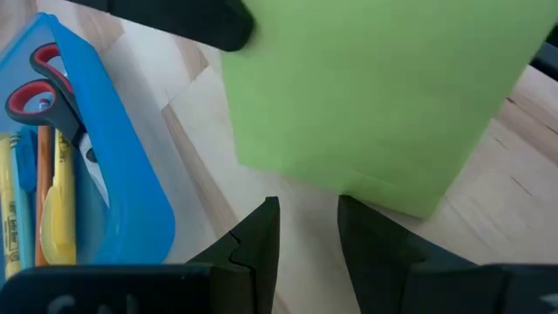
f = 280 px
Prompt: If the gripper was sweeping rightward in the camera view to line up with the red-handled scissors at pixel 57,114 and stopped now, which describes its error, overshot or stopped short?
Response: Overshot

Prompt: With x growing to the right, is centre_x minus the orange pencil at pixel 45,145's x greater than zero?
Response: Yes

